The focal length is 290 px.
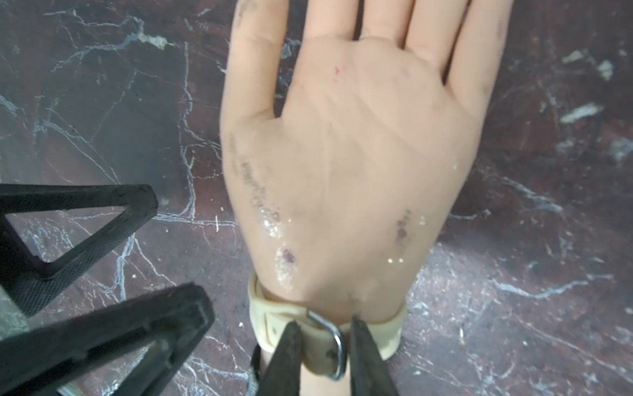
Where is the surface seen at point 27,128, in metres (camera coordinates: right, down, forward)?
(-0.217, -0.049, 0.221)

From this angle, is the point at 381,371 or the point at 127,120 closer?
the point at 381,371

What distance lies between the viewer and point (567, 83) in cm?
9.4

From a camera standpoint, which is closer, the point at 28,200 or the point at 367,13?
the point at 367,13

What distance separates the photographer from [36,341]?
7.0 centimetres

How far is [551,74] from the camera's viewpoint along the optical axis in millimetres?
95

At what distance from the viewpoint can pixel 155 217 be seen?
0.192 metres

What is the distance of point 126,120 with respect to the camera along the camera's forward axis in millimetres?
179

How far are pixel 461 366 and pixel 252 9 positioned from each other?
0.163 metres

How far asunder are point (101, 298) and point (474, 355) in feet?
0.858

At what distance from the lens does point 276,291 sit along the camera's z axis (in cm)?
10.1

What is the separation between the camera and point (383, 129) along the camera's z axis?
0.091 m

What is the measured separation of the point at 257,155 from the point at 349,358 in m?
0.066

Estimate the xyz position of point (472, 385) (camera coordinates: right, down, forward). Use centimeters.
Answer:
(7.2, 8.0, 14.0)

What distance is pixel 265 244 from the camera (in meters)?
0.099

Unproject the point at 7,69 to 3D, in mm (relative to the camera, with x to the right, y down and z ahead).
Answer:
(-227, -88, 213)

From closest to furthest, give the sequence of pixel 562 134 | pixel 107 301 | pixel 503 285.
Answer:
pixel 562 134 < pixel 503 285 < pixel 107 301

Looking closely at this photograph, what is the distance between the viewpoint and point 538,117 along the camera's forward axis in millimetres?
100

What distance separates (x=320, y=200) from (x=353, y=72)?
0.040 metres

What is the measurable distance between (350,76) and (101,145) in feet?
0.602

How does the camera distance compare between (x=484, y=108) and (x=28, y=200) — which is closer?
(x=484, y=108)

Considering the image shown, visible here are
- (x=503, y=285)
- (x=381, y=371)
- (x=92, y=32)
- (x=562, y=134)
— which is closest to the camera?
(x=381, y=371)

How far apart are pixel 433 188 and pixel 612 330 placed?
0.300ft
